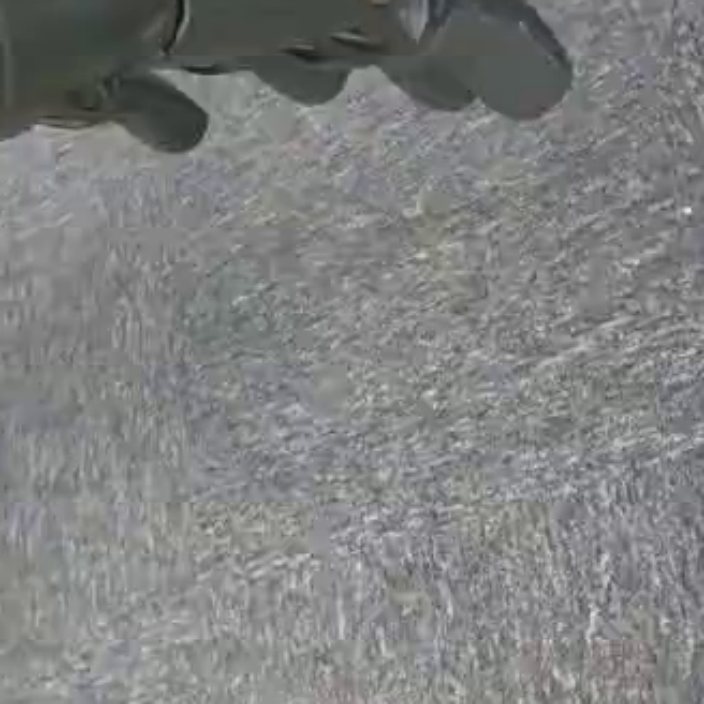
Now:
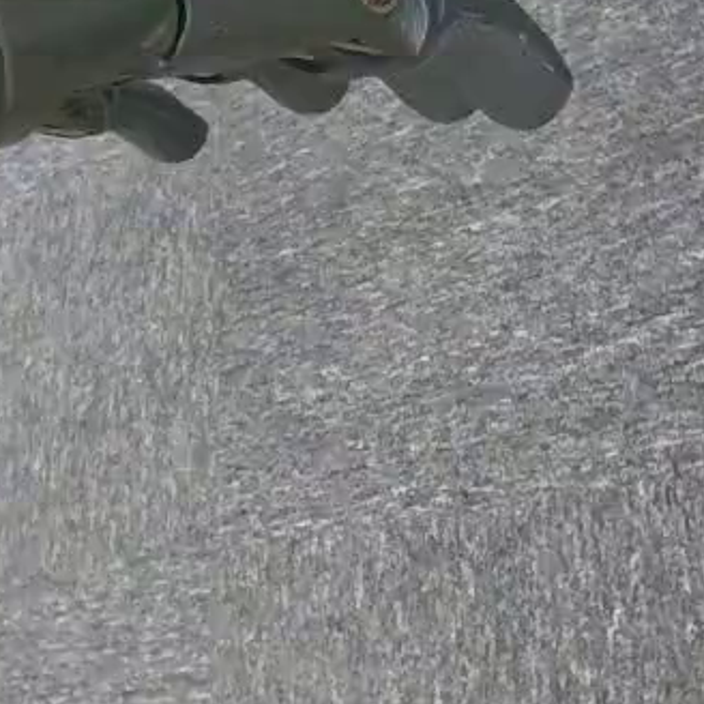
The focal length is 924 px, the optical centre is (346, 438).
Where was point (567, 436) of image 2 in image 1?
[528, 448]
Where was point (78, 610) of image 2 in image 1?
[65, 673]
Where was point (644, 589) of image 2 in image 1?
[617, 588]
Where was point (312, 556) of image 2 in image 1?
[292, 593]
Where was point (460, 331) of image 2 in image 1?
[415, 358]
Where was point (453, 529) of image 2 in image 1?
[427, 550]
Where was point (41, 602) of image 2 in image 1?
[28, 669]
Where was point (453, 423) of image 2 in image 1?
[417, 448]
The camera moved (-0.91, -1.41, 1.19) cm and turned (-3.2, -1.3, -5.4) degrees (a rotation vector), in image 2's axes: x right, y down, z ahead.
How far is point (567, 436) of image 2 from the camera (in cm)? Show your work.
Same point in image 1: (528, 448)
Lens distortion: small
Without the rotation = (528, 448) rotated by (3.2, 1.3, 5.4) degrees = (551, 415)
Parallax in y = 415 − 436 = -21 px
Pixels from centre = 415 − 438 = -23 px
Depth = (focal length × move down − pixels from centre × move ahead) ÷ parallax = (924 × (-1.41) − (-23) × 1.19) ÷ (-21) = (-1302.84 − (-27.37)) ÷ (-21) = -1275.47 ÷ (-21) = 60.7 cm
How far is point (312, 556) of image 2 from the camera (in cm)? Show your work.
Same point in image 1: (292, 593)
Lens distortion: small
Without the rotation = (292, 593) rotated by (3.2, 1.3, 5.4) degrees = (302, 536)
Parallax in y = 536 − 556 = -20 px
Pixels from centre = 536 − 438 = 98 px
Depth = (focal length × move down − pixels from centre × move ahead) ÷ parallax = (924 × (-1.41) − 98 × 1.19) ÷ (-20) = (-1302.84 − 116.62) ÷ (-20) = -1419.46 ÷ (-20) = 71.0 cm
